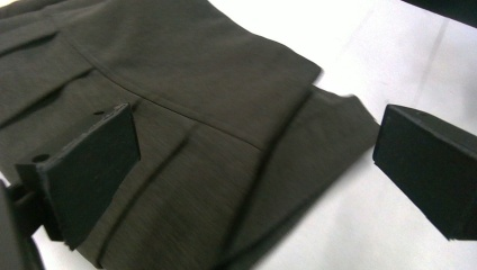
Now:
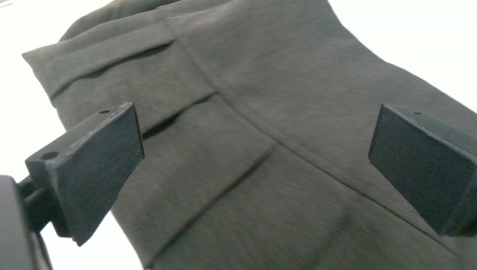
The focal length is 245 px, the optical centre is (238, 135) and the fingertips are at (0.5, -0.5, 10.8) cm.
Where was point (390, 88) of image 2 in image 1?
[247, 51]
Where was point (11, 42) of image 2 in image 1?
out of view
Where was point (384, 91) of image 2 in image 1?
[241, 54]
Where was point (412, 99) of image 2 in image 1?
[263, 57]
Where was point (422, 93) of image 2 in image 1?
[270, 51]
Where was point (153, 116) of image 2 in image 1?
[37, 91]
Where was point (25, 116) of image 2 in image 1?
out of view
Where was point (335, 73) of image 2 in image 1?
[203, 45]
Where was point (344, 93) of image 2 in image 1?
[209, 59]
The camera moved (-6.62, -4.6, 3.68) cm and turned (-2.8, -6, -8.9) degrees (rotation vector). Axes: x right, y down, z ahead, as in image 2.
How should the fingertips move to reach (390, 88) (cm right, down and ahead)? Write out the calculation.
In image 1: (247, 51)
Lens distortion: small
Without the rotation = (247, 51) rotated by (2.8, 6, 8.9) degrees = (287, 41)
Shift in x = 287 - 390 = -103 px
Pixels from centre = 287 - 238 = 49 px
Depth = (focal length * move right - pixels from centre * move ahead) / shift = (245 * (-6.62) - 49 * 3.68) / (-103) = (-1621.9 - 180.32) / (-103) = -1802.22 / (-103) = 17.5 cm
Right of the camera = (x - centre x) * depth / focal length = (390 - 238) * 17.5 / 245 = 10.9 cm
Down from the camera = (y - centre y) * depth / focal length = (88 - 135) * 17.5 / 245 = -3.4 cm
Offset = (right, down, depth) - fingertips = (10.9, -3.4, 17.5) - (0.5, -0.5, 10.8) = (10.4, -2.9, 6.7) cm
Between the fingers? no
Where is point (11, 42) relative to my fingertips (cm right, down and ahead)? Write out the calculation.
In image 1: out of view, so can't triangulate
Depth by eye ≈ 20.9 cm
Right of the camera ≈ -19.5 cm
Down from the camera ≈ -8.0 cm
Offset = (right, down, depth) - fingertips = (-19.5, -8.0, 20.9) - (0.5, -0.5, 10.8) = (-20.0, -7.5, 10.1) cm
Between the fingers? no
